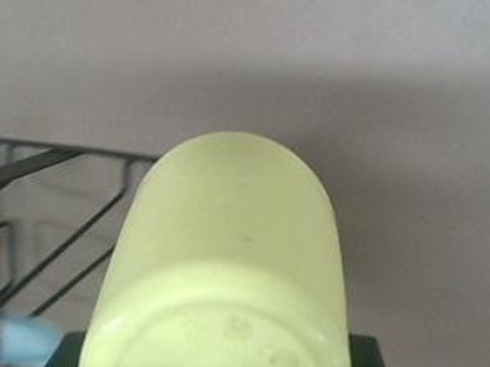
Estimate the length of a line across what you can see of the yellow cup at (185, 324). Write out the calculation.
Physical size ≈ 5.4 cm
Edges: (91, 324), (346, 324)
Size in pixels = 346 − 91 = 255 px
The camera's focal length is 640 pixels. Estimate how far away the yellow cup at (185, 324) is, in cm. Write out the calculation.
Distance from the camera = focal length × physical size ÷ size in pixels = 640 × 5.4 ÷ 255 = 13.6 cm
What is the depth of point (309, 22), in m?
0.359
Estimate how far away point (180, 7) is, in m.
0.372
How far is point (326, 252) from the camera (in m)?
0.161
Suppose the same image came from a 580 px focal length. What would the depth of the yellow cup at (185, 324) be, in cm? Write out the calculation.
Distance from the camera = focal length × physical size ÷ size in pixels = 580 × 5.4 ÷ 255 = 12.3 cm
